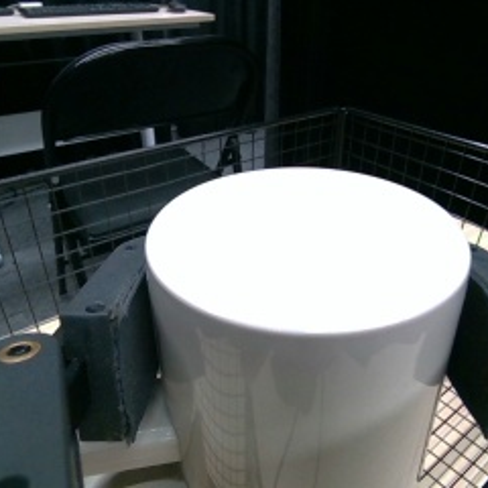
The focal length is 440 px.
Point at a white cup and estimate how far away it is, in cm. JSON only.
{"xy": [310, 259], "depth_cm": 6.6}
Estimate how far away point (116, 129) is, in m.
0.858
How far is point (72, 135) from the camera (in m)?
0.810
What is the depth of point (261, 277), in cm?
6.3
